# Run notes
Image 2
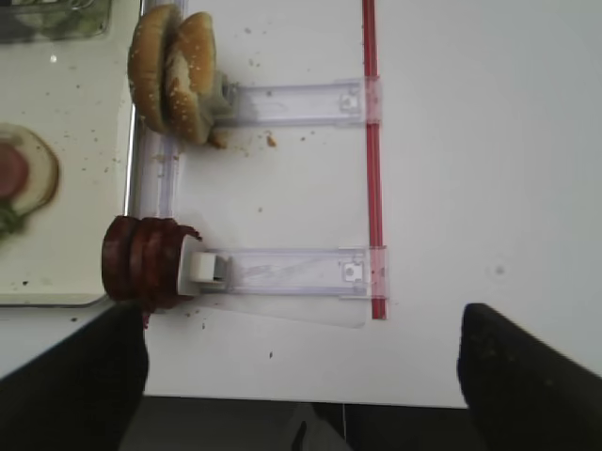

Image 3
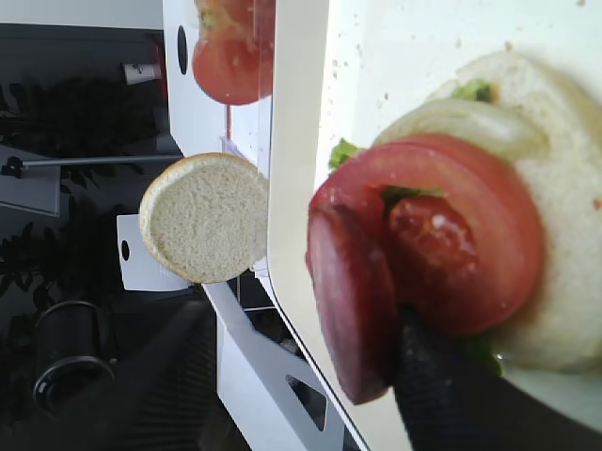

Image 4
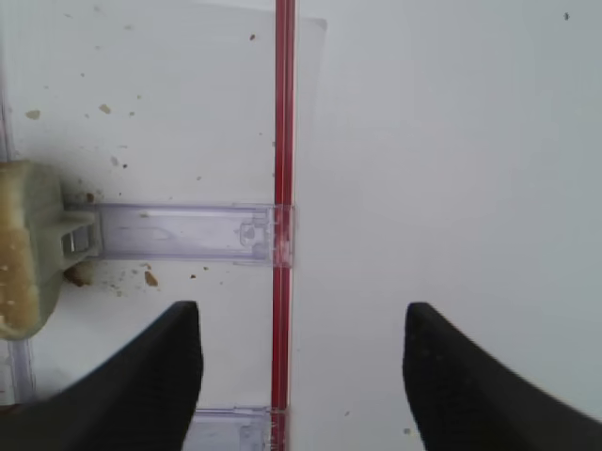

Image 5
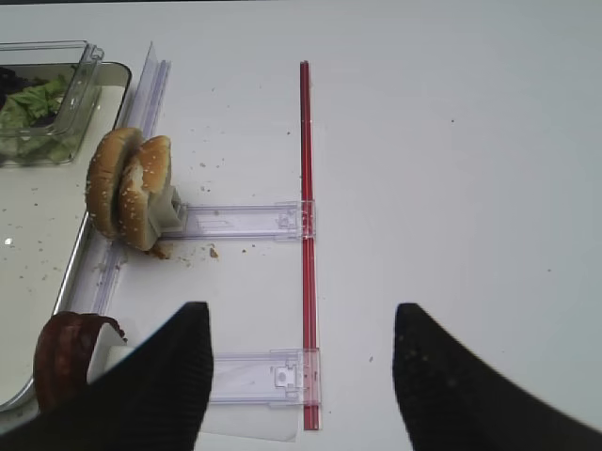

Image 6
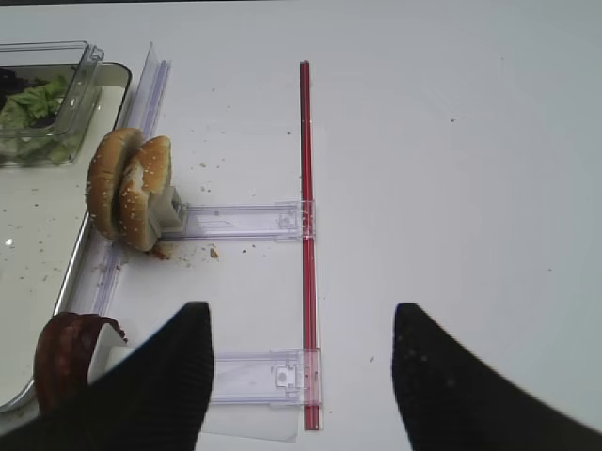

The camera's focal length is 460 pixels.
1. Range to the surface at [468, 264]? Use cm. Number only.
37.9
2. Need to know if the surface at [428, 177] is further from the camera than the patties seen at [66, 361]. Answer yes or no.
Yes
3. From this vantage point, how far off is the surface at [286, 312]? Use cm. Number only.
35.6
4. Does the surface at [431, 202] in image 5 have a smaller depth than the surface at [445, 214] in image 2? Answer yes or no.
No
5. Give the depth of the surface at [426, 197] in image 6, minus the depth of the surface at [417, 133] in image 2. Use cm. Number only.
6.7
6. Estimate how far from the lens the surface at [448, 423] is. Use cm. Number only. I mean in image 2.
31.5
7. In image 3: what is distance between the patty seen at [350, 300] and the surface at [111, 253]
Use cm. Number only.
374.6
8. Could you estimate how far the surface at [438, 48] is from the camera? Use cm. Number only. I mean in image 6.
55.1
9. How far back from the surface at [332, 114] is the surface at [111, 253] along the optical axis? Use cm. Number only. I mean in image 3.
330.8
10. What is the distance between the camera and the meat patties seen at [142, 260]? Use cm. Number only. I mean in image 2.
28.8
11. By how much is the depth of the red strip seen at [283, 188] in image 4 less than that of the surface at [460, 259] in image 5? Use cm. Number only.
11.1
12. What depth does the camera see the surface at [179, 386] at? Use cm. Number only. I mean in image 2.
33.3
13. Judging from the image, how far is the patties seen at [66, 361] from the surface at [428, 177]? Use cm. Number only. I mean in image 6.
32.7
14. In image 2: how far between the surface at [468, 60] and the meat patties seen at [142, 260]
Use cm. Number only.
28.4
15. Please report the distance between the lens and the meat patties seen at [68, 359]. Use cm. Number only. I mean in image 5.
27.4
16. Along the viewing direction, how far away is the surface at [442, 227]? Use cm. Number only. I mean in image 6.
40.1
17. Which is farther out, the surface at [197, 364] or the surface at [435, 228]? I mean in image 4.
surface at [435, 228]
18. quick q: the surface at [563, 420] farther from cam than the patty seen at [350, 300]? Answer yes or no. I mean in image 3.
No
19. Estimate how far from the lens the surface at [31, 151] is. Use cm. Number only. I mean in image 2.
36.7
